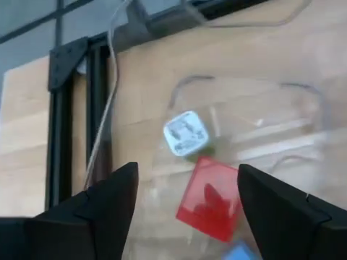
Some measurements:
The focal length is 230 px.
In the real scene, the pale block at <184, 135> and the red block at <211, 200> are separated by 5.6 cm, point to point.
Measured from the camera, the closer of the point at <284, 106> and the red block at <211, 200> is the red block at <211, 200>.
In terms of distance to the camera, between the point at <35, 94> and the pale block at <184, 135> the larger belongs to the point at <35, 94>.
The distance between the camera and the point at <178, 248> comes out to 21.1 cm.
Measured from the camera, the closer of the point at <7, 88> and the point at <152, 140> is the point at <152, 140>.
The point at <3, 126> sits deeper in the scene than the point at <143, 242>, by 10.9 cm.
